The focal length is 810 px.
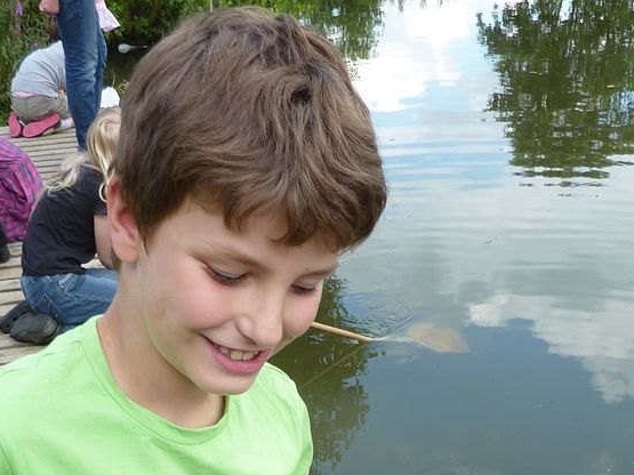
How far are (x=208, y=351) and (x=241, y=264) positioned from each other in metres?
0.14

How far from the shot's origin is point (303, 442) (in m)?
1.38

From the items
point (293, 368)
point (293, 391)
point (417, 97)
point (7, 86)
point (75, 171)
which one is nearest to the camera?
point (293, 391)

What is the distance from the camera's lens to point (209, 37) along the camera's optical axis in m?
1.03

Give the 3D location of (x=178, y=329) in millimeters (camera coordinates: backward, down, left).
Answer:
(-1042, 118, 177)

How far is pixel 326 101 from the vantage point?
3.26 ft

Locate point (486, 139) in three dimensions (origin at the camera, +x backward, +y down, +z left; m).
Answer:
(-8.15, -0.98, -1.69)

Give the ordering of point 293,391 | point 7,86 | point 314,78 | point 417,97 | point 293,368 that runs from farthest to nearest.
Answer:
point 417,97, point 7,86, point 293,368, point 293,391, point 314,78

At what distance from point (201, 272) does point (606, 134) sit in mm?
8134

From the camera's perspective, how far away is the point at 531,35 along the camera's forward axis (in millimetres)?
13792

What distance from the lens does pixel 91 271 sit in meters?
3.30

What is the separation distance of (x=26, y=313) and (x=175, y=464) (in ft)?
7.31

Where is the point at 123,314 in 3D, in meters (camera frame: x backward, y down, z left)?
(-1.15, 0.11, 0.27)

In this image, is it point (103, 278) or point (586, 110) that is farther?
point (586, 110)

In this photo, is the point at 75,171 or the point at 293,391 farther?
the point at 75,171

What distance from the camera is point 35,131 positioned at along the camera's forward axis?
6.38 meters

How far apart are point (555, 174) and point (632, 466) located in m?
3.97

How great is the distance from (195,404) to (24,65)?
19.2 feet

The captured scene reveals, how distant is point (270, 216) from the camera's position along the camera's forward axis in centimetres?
96

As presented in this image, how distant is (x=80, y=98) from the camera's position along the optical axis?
15.3ft

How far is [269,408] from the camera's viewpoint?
1.34 metres

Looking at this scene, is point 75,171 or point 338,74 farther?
point 75,171

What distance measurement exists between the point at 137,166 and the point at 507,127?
800 cm
